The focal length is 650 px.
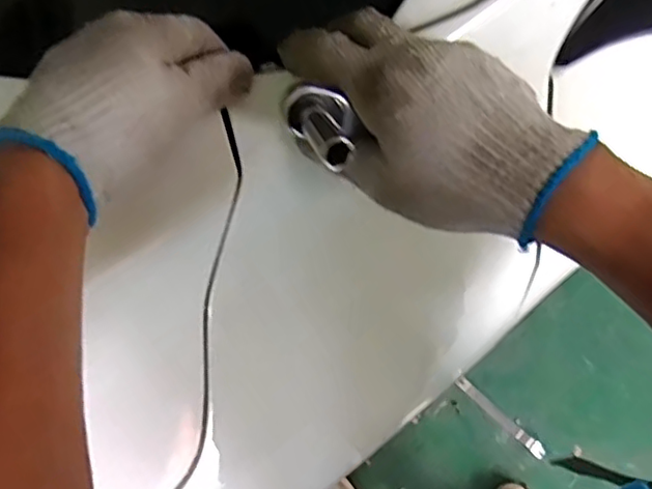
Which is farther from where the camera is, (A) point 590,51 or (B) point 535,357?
(B) point 535,357

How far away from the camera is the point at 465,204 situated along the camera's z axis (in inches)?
11.41

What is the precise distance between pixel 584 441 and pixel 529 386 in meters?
0.152

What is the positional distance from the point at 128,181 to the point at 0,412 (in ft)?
0.388

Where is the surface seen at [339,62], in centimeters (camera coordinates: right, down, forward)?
(0.6, -8.7, 31.0)

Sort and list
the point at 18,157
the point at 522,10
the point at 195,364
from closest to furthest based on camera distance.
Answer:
the point at 18,157, the point at 522,10, the point at 195,364

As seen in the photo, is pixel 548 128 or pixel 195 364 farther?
pixel 195 364

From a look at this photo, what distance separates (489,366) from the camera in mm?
1359

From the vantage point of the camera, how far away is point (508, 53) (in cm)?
40.2

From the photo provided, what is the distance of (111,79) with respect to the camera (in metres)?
0.283

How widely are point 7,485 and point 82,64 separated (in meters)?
0.177

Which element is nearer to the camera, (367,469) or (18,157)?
(18,157)

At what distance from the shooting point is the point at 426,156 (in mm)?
288

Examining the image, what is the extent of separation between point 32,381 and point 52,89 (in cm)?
12.6

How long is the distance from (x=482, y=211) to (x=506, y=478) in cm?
121.0

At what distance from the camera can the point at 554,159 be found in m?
0.280

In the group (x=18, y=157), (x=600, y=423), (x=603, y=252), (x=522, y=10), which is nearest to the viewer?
(x=18, y=157)

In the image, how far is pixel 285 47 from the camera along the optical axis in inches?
13.82

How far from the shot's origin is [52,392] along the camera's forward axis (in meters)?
0.241

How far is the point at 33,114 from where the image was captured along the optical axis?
27.1 cm

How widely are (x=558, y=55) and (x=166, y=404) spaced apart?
1.112 ft

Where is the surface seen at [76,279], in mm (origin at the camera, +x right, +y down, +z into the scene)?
(-105, 15, 273)

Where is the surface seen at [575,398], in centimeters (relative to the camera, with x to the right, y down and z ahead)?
(50.8, 31.3, 131.1)
